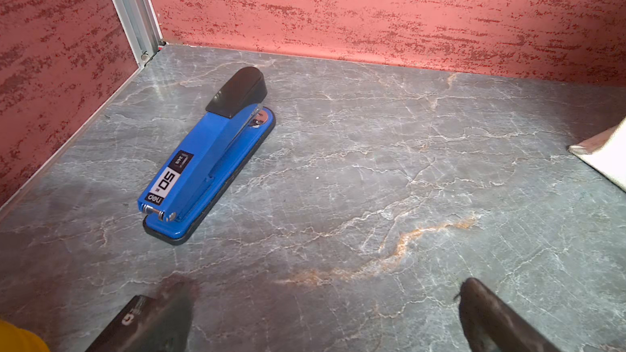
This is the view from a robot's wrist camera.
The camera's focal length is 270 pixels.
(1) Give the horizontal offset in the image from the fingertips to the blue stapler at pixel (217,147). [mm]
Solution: left by 87 mm
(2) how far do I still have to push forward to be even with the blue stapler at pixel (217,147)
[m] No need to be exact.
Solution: 0.13 m
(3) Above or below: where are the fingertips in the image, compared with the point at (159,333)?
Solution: above
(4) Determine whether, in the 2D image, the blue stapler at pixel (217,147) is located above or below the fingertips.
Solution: above
